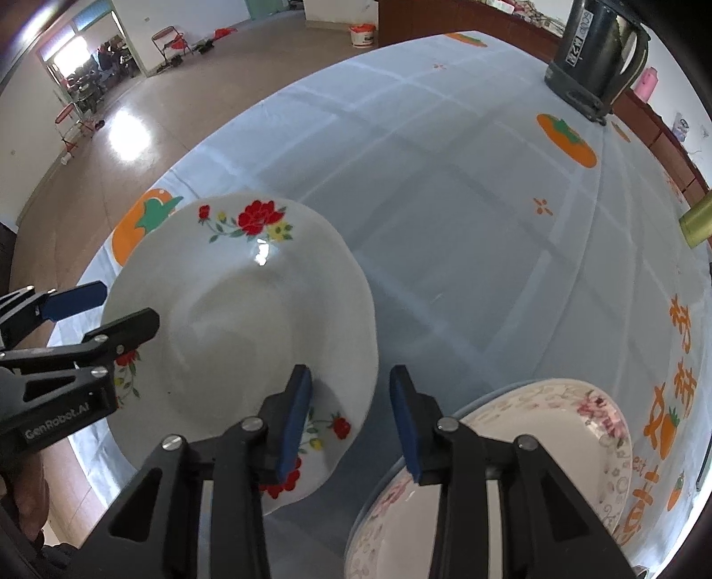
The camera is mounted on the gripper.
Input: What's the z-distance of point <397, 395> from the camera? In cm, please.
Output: 10.0 cm
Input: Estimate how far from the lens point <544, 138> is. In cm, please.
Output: 19.1 cm
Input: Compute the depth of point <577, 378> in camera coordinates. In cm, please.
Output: 12.6 cm
